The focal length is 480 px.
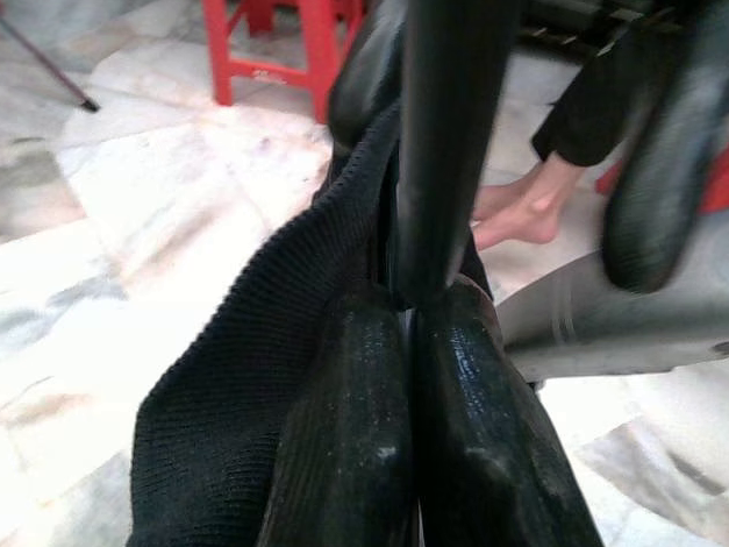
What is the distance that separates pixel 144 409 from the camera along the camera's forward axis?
87 mm

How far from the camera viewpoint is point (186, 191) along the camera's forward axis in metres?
1.069

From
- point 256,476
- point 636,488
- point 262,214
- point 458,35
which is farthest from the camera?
point 262,214

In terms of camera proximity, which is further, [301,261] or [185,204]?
[185,204]

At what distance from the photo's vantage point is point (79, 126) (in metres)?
1.155

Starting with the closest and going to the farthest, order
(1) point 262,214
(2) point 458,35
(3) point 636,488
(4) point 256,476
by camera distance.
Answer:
(2) point 458,35
(4) point 256,476
(3) point 636,488
(1) point 262,214

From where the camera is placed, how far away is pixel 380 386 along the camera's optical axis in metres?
0.061

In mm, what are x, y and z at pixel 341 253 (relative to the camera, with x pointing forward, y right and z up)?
(88, -4, 4)

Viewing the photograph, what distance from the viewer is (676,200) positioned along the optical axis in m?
0.088

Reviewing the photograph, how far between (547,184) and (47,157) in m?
1.108

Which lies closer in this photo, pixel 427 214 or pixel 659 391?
pixel 427 214

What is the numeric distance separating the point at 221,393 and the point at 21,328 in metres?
1.029

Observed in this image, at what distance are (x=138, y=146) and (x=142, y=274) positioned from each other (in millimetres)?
363

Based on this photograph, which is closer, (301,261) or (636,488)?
(301,261)

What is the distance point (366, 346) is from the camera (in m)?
0.067

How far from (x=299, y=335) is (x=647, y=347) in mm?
301

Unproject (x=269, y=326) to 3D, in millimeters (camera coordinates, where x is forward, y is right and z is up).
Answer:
(85, -17, -9)

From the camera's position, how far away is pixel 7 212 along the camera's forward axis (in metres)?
1.021

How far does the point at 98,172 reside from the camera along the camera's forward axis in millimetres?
1085

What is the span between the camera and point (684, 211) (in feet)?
0.290

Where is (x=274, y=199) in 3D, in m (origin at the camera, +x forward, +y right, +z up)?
(1.067, -0.201, 0.169)

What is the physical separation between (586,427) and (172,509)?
930 millimetres

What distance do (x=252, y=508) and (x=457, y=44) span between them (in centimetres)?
7.8
